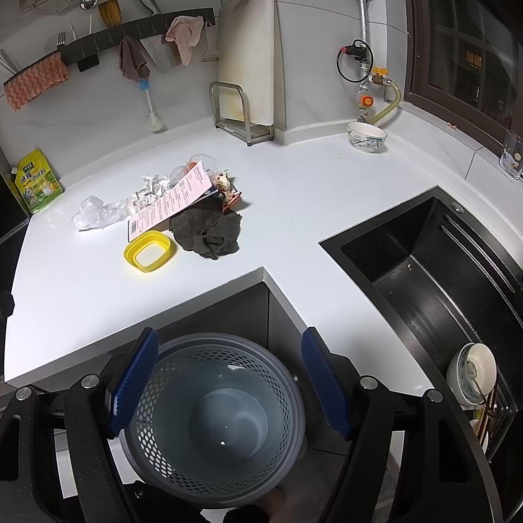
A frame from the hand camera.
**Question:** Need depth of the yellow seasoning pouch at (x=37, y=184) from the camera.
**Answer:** 547mm

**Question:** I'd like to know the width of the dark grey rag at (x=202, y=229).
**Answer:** 112mm

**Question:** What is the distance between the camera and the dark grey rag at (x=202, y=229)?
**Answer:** 399mm

